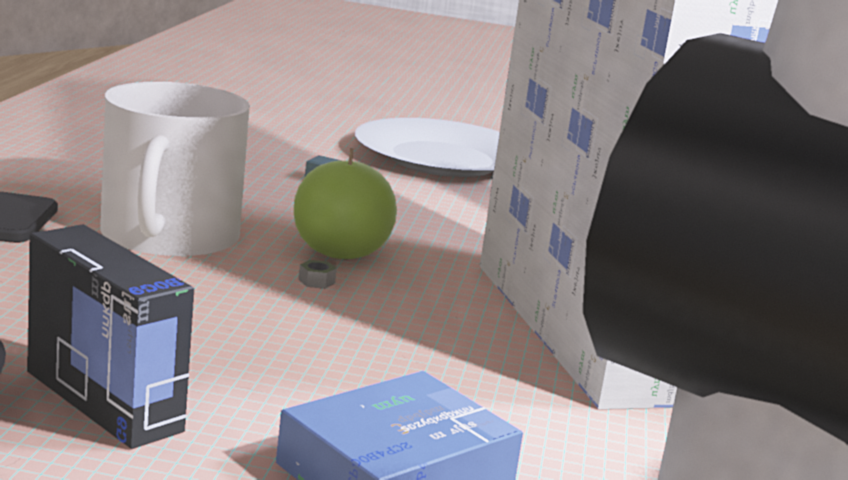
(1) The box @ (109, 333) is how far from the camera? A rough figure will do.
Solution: Roughly 543 mm.
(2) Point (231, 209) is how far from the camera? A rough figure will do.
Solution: Roughly 783 mm.
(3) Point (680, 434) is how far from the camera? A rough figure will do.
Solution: Roughly 356 mm.
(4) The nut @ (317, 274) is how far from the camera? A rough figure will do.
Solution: Roughly 743 mm.
